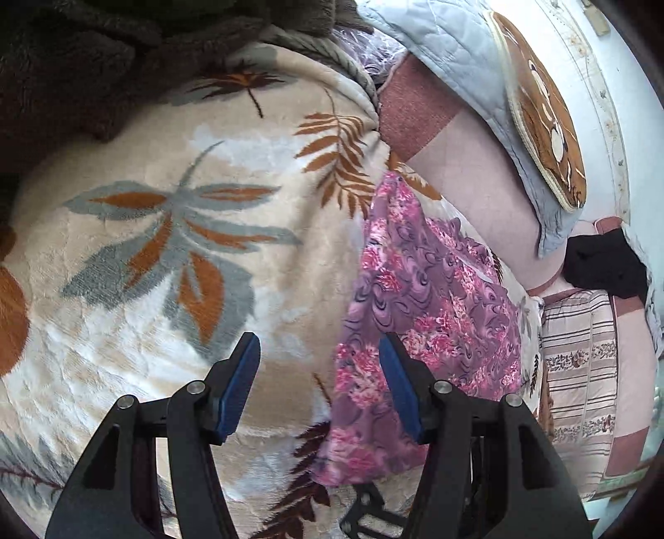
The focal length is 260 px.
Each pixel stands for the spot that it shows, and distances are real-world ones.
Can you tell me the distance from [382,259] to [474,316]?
16.5 cm

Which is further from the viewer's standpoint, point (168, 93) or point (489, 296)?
point (489, 296)

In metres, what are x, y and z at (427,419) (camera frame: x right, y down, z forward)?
(0.032, 0.045, 0.063)

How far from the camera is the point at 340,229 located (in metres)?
0.209

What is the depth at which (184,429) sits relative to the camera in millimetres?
53

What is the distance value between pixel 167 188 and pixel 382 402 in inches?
8.38

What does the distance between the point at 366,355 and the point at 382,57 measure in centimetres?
40.6

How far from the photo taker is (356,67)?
0.255m

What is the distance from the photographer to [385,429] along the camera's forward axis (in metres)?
0.164

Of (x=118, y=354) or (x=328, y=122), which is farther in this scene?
(x=328, y=122)

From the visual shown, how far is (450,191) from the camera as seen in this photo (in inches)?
15.16

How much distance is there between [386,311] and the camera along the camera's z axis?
0.645ft

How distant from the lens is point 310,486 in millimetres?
127

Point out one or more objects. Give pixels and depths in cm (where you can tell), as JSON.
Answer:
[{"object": "brown cushion", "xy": [544, 124]}, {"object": "striped floral fabric", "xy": [576, 368]}, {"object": "pink sheet", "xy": [472, 178], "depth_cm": 35.2}, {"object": "cream blanket", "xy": [175, 232], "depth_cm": 13.1}, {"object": "grey quilted pillow", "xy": [469, 74]}, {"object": "dark brown fleece", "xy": [82, 62]}]

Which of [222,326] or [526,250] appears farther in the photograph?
[526,250]

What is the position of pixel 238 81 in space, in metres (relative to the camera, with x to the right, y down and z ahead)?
(-0.079, -0.179, 0.180)

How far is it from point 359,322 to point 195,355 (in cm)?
11.4

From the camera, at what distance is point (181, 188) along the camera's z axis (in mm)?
139
